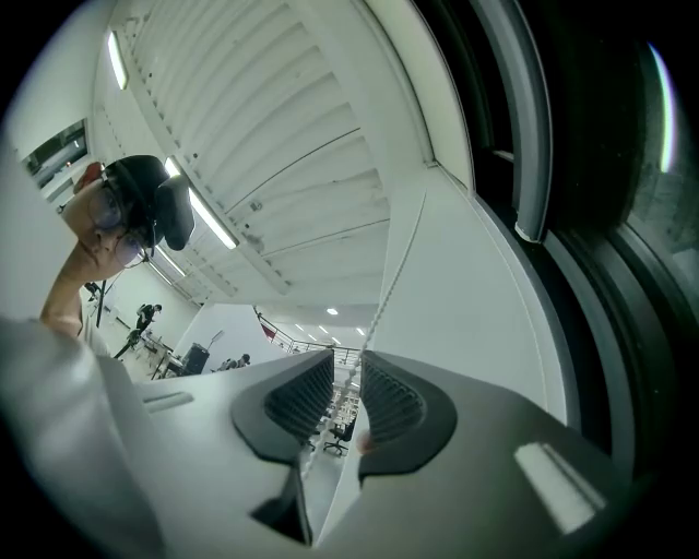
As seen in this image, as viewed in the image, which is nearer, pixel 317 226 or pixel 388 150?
pixel 388 150

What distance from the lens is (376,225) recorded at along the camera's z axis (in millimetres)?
1315

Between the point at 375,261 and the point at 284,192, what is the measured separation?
1047 millimetres

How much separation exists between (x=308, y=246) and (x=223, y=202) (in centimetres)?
112.9

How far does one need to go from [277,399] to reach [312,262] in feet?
6.04

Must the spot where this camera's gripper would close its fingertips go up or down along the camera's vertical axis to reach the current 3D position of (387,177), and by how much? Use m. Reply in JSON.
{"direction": "up", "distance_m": 0.648}

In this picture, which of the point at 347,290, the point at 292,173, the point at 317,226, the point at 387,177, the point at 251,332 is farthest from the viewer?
the point at 251,332

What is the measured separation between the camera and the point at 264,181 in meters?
1.24

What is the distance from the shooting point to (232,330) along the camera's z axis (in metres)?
3.82

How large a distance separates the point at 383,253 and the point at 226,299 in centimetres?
359.7

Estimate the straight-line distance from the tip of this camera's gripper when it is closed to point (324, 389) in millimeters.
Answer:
26

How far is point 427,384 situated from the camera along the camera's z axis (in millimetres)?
63

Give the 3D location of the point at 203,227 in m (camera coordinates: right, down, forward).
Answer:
(-2.092, -0.671, 1.856)

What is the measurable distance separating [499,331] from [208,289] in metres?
5.30

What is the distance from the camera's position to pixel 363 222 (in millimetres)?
1328

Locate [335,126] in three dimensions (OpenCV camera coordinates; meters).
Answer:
(-0.088, -0.945, 0.836)

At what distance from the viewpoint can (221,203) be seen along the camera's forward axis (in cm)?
151.3

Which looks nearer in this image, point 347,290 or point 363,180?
point 363,180

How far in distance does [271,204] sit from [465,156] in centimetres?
155.6

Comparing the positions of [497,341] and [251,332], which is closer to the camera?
[497,341]

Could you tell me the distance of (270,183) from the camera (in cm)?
124.3

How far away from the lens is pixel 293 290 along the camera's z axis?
7.338 feet

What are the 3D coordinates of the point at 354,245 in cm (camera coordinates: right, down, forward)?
(4.3, -27.5, 152.4)

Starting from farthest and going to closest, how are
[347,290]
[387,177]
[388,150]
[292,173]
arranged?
1. [347,290]
2. [292,173]
3. [387,177]
4. [388,150]

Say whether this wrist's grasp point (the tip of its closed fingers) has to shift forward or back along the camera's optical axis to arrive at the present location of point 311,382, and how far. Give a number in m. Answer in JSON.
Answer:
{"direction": "back", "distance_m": 0.029}

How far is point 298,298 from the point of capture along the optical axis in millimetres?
2119

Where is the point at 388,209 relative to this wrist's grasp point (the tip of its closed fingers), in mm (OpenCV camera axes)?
(300, -551, 1080)
